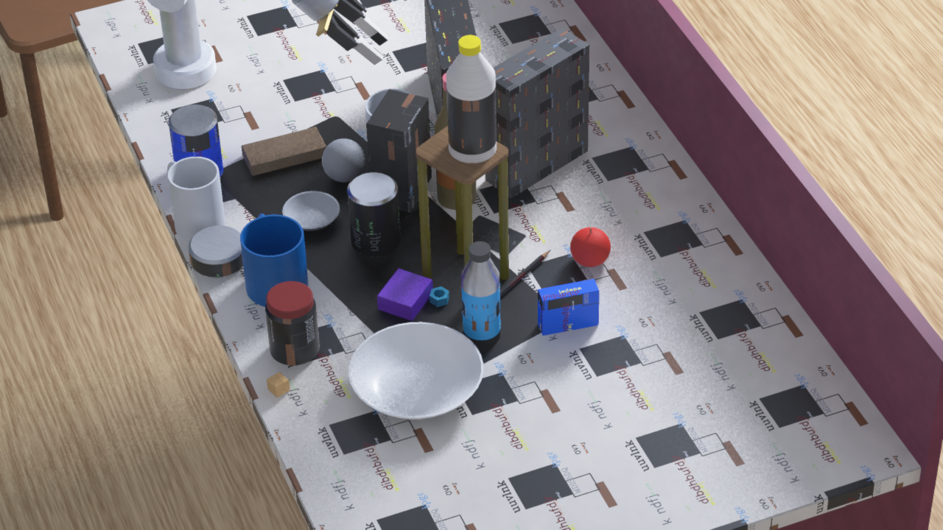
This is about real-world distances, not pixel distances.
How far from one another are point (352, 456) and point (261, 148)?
2.149 feet

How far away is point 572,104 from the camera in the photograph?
11.899ft

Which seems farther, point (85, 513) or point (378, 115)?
point (85, 513)

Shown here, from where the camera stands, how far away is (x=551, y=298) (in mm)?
3377

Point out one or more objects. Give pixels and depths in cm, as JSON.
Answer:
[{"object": "bottle", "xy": [481, 297], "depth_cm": 333.8}, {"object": "bowl", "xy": [312, 210], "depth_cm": 362.6}]

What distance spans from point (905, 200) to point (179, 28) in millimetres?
1777

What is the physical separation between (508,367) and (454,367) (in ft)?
0.254

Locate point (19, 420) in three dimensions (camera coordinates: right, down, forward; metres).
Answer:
(-0.852, 0.294, 4.510)

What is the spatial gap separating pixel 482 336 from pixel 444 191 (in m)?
0.310

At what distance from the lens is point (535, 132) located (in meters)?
3.598

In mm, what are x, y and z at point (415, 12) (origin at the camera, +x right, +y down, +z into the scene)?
(-94, -422, 3996)

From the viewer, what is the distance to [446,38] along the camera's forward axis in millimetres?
3664

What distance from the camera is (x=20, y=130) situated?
5.148 metres

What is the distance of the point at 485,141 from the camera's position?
10.857 ft

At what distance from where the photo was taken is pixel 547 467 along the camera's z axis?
3.233 metres

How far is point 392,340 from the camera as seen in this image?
11.113 feet

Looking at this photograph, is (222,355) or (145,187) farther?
(145,187)
